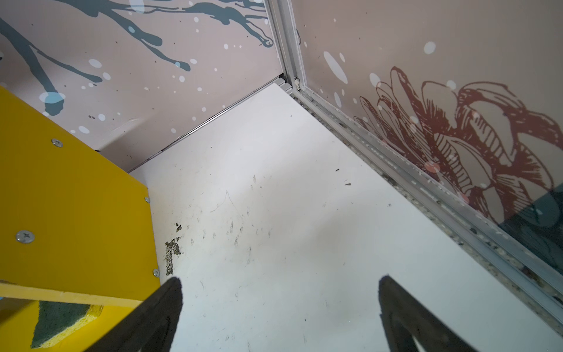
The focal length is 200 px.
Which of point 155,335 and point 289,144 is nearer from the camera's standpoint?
point 155,335

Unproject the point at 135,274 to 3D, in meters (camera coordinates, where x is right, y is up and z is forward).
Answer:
(-0.163, -0.107, 0.222)

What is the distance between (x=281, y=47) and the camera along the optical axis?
16.25 inches

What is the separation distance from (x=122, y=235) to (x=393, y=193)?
32.4cm

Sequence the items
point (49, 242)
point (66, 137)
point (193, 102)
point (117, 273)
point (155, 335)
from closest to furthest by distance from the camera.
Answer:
1. point (155, 335)
2. point (49, 242)
3. point (117, 273)
4. point (66, 137)
5. point (193, 102)

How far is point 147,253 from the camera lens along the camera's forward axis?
0.260 m

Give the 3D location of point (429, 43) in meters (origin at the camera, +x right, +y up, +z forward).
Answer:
(0.134, 0.109, 0.179)

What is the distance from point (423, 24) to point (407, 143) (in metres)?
0.141

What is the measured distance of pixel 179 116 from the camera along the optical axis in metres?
0.422

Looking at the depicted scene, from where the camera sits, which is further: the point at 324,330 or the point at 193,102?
the point at 193,102

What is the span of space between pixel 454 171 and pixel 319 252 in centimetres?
18.2

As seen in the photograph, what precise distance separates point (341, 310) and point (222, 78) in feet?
1.393

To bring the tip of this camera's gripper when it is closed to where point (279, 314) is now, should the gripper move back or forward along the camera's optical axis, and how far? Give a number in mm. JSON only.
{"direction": "forward", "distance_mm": 104}

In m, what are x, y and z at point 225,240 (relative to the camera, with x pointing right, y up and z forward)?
(-0.073, -0.083, 0.258)

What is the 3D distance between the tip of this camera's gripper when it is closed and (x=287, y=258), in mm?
137

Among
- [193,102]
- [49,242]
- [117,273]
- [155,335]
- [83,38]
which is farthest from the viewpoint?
[193,102]

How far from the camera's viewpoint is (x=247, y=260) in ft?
0.776

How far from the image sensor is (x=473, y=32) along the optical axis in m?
0.147

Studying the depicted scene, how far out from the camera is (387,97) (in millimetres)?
260

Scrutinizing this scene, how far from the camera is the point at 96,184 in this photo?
244 millimetres

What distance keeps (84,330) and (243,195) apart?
23.2 centimetres

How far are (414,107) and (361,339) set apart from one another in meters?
0.232

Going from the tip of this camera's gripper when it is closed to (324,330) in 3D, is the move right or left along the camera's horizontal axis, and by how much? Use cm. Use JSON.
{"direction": "right", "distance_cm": 4.1}

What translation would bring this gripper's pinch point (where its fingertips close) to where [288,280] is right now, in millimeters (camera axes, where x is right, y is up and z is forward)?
(9, -58, 119)

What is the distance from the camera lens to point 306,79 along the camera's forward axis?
45.1cm

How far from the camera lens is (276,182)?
0.940 ft

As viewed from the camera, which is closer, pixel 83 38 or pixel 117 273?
pixel 117 273
